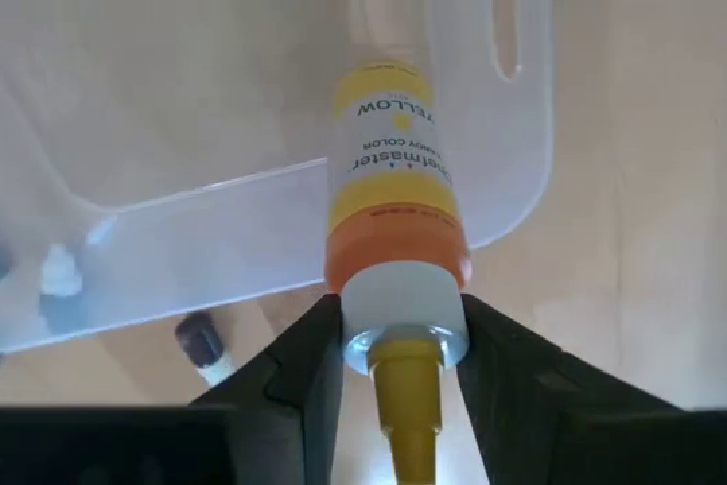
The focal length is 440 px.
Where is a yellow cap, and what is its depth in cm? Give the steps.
Location: (404, 361)
Opposite edges: (378, 412), (440, 412)
Span in the image = 440 - 378 = 62 px
Real span ≈ 1.1 cm
Depth = focal length × real span / span in the image = 440 × 1.1 / 62 = 7.8 cm
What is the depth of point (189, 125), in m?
0.185
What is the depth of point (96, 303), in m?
0.227
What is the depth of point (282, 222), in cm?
20.9
